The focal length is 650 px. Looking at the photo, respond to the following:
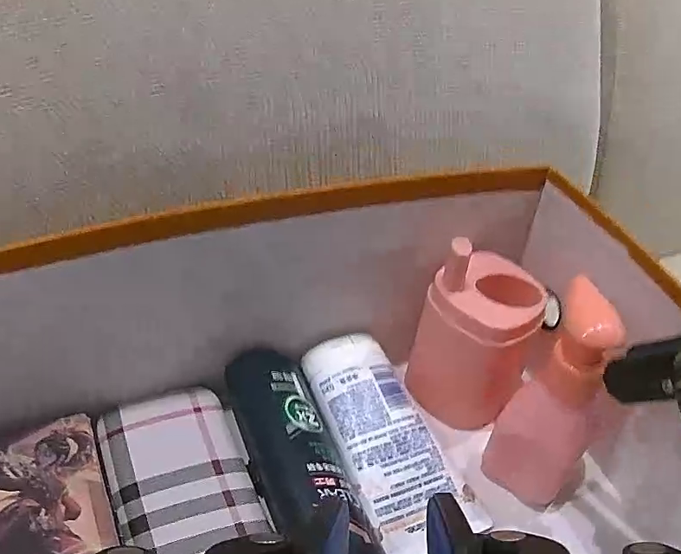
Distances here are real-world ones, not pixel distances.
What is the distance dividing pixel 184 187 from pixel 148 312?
74mm

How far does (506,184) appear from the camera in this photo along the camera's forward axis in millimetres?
298

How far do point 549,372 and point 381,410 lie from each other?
8.0cm

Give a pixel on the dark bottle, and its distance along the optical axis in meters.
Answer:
[313,472], 0.252 meters

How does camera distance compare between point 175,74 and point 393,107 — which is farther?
point 393,107

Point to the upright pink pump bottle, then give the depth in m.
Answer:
[547,424], 0.261 m

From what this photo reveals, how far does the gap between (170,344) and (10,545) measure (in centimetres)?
11.3

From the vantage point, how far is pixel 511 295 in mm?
290

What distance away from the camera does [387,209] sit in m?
0.282

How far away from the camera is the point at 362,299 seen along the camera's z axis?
1.015 ft

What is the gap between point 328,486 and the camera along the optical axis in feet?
0.813

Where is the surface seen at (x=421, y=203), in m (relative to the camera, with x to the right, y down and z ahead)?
(0.036, -0.033, 0.287)

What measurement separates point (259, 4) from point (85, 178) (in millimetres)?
117

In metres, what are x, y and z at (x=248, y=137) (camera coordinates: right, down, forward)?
(-0.046, -0.070, 0.314)

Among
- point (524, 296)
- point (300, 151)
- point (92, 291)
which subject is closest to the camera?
point (92, 291)

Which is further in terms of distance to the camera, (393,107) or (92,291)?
(393,107)

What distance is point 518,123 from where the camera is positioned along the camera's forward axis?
38.3 centimetres

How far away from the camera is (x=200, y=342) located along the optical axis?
0.285m

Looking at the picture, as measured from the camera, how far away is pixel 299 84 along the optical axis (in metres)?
0.316
